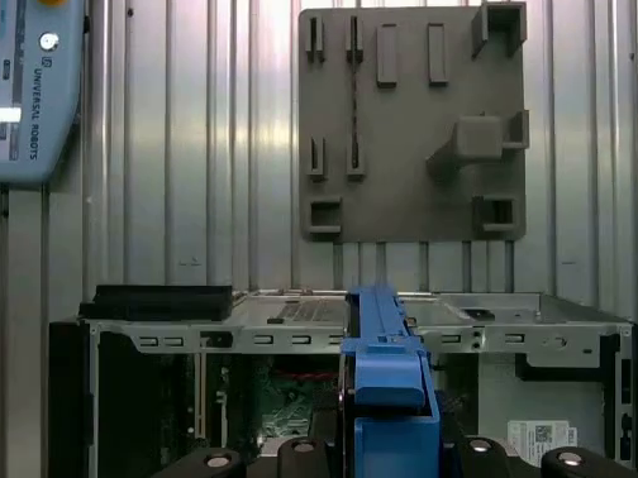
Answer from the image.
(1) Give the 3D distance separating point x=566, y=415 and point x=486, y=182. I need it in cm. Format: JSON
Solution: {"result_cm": 22}
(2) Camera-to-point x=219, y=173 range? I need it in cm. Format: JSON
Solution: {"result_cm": 48}
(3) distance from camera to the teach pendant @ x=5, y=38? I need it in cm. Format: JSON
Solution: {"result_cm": 46}
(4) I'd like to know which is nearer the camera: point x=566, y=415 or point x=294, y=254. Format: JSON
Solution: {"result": "point x=566, y=415"}
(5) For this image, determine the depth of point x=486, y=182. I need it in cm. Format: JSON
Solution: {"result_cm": 45}
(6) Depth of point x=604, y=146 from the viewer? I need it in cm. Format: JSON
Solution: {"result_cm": 45}
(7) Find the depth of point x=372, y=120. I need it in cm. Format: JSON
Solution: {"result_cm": 46}
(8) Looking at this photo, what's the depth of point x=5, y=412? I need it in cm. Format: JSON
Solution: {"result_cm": 50}
